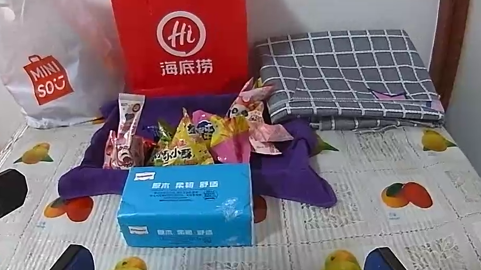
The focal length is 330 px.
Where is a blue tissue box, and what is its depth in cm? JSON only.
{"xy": [174, 205], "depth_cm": 35.9}
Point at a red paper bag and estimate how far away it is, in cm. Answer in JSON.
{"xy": [180, 15], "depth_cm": 50.8}
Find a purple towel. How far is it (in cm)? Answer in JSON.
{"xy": [286, 176], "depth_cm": 42.3}
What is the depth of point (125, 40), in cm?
53.8
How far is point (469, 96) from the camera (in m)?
0.595
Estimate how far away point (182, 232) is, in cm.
36.7
